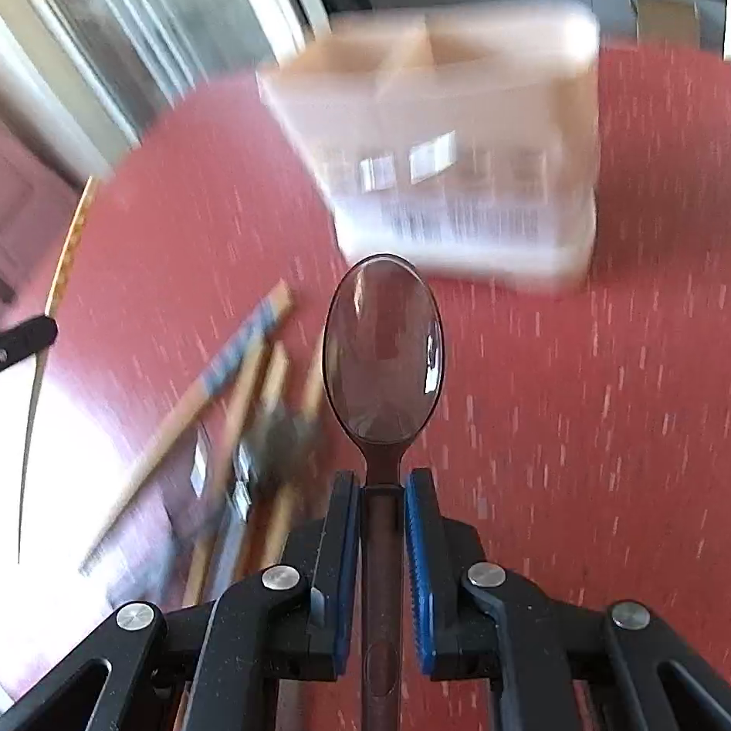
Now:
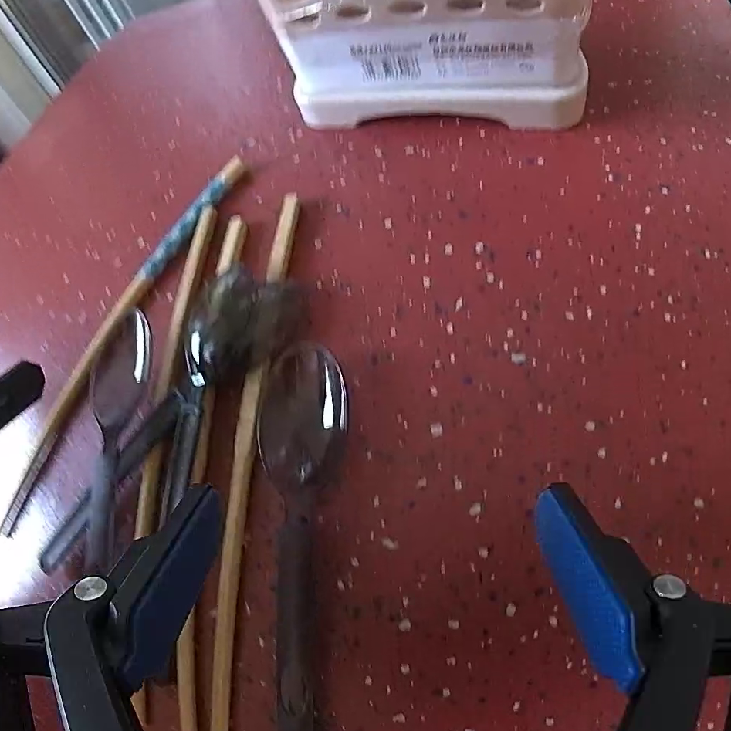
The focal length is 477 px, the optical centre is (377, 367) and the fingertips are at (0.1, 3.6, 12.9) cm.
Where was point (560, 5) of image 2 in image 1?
[561, 185]
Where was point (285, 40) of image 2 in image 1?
[325, 185]
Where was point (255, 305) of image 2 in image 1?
[289, 436]
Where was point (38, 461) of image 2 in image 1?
[111, 522]
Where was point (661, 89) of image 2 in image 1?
[669, 233]
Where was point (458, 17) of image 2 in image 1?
[471, 192]
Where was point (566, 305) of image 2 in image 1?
[529, 462]
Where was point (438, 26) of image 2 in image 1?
[454, 199]
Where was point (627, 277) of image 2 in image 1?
[586, 440]
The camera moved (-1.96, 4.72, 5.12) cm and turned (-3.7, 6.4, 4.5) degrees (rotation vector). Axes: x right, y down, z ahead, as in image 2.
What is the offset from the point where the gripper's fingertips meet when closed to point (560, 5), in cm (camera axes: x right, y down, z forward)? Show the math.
Match in image 1: (561, 185)
Lens distortion: too large to triangulate
Estimated depth ≈ 14.0 cm
Right of the camera ≈ 7.4 cm
Down from the camera ≈ -14.6 cm
From the fingertips = (right, down, depth) - fingertips = (7.4, -14.6, 14.0) - (0.1, 3.6, 12.9) = (7.3, -18.2, 1.1) cm
Between the fingers? no
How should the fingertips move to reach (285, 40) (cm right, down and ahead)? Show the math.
Match in image 1: (325, 185)
Lens distortion: too large to triangulate
Estimated depth ≈ 18.8 cm
Right of the camera ≈ -4.4 cm
Down from the camera ≈ -15.8 cm
From the fingertips = (right, down, depth) - fingertips = (-4.4, -15.8, 18.8) - (0.1, 3.6, 12.9) = (-4.5, -19.4, 5.9) cm
Between the fingers? no
